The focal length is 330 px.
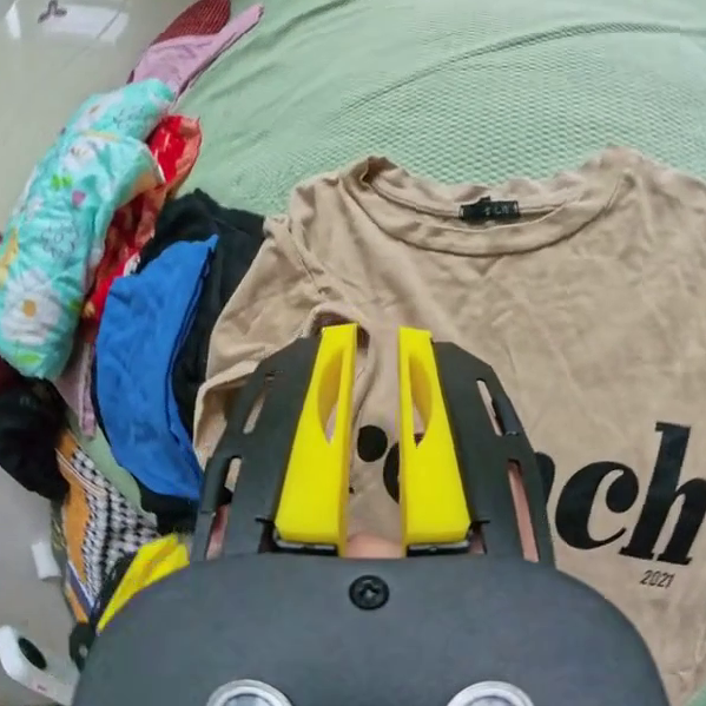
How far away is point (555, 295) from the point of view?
7.57 inches

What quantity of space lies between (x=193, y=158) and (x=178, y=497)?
0.514 metres

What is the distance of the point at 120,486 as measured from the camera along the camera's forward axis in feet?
1.613

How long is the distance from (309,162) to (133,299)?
0.279 metres

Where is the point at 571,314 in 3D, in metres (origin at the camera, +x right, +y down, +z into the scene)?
(0.145, -0.025, 0.187)

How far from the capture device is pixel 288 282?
0.276 meters

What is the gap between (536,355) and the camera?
0.199 m

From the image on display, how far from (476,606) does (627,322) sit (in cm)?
21.3

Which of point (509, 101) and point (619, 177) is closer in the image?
point (619, 177)

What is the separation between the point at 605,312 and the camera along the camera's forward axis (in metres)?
0.176

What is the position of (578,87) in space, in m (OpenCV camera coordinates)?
(0.193, -0.233, 0.186)

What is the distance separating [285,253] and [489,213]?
0.168 m

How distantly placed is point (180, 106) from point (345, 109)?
1.735ft

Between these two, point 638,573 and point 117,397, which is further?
point 117,397

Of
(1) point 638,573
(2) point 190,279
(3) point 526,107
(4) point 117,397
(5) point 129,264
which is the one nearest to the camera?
(1) point 638,573

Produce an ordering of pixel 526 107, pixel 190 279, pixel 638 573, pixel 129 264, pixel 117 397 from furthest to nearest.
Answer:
1. pixel 129 264
2. pixel 117 397
3. pixel 190 279
4. pixel 526 107
5. pixel 638 573

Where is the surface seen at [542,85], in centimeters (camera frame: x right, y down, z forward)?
(16.4, -23.9, 20.2)

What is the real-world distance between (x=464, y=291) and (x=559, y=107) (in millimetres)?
188

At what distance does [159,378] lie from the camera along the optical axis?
297 mm

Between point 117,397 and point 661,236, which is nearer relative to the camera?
point 661,236

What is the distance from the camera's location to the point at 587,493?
0.173m

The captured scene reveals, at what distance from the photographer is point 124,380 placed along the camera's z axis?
0.372 meters

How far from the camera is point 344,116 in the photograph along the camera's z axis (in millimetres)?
303
